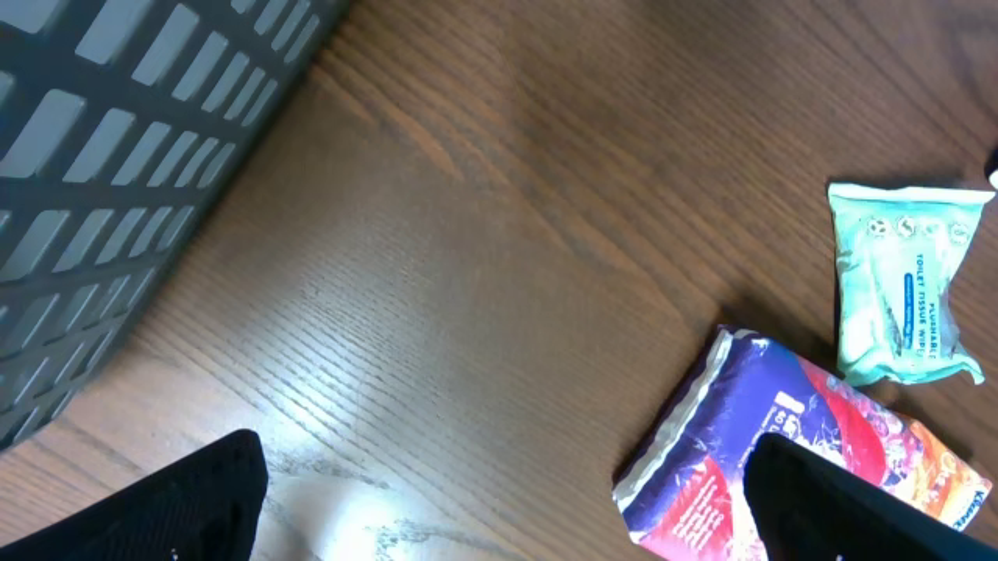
(1) what sideways move puts the gripper in line with the green packet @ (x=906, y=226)? Give it in cm.
Solution: Right 23.5 cm
(2) fingertips to the green packet, forward component along the gripper's pointing direction only? Give it in cm.
Solution: 20.6 cm
